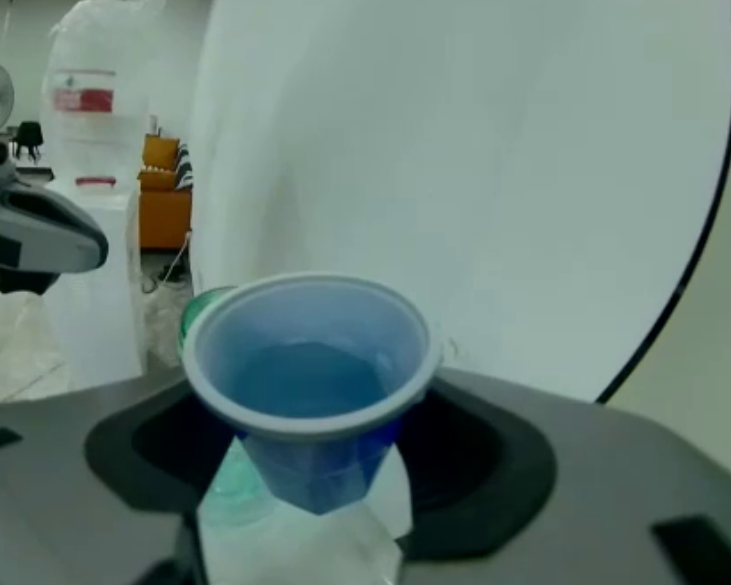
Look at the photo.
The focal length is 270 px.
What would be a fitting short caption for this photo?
A gripper holding a blue cup
Relative to the spot at pixel (392, 246), how far back does the spot at pixel (127, 223) sit in millimetres? Answer in JSON.
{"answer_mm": 311}
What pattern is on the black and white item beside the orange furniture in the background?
Stripes
From where the camera sits, does the blue cup at (308, 383) lie nearer than the spot at pixel (365, 45)? Answer in JSON.
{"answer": true}
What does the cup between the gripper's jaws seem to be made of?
It seems to be made of plastic.
Which of the two, the spot at pixel (152, 248) or the spot at pixel (111, 118), is further from the camera? Answer in JSON.
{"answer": "spot at pixel (152, 248)"}
From the camera, how far is the spot at pixel (258, 47) in millimetres? Answer in JSON.
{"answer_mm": 391}
